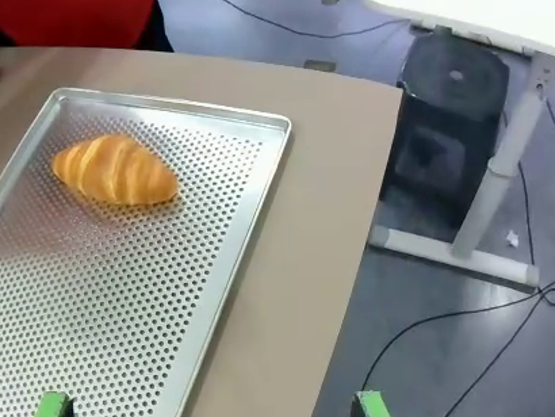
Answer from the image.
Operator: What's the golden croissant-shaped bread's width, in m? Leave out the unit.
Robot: 0.069
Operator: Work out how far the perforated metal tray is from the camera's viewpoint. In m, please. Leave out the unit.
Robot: 0.449
